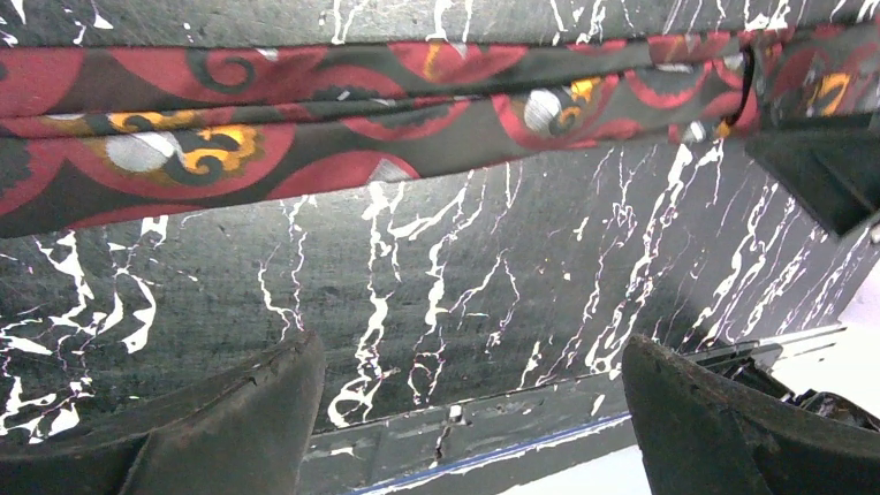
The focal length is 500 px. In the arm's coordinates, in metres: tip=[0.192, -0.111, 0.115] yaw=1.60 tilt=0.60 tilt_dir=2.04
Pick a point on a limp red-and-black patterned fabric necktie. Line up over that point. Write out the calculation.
Limp red-and-black patterned fabric necktie: pixel (151, 131)
Where the gripper would land: (352, 203)
Offset right in the image ≈ -0.064 m
Offset up in the image ≈ 0.047 m
Image right, in the arm's axes = (cos(yaw), sin(yaw)) = (cos(1.60), sin(1.60)) = (-0.029, 1.000)
Image up, in the arm's axes = (-sin(yaw), cos(yaw)) = (-1.000, -0.029)
Move = offset right · image right + offset up · image up = -0.064 · (-0.029, 1.000) + 0.047 · (-1.000, -0.029) = (-0.045, -0.065) m
Target = tip + move = (0.192, -0.111) + (-0.045, -0.065) = (0.147, -0.176) m
Length of the move = √((-0.045)² + (-0.065)²) = 0.079 m
Lined up before moving (within 0.02 m)? 0.079 ≥ 0.02, so no
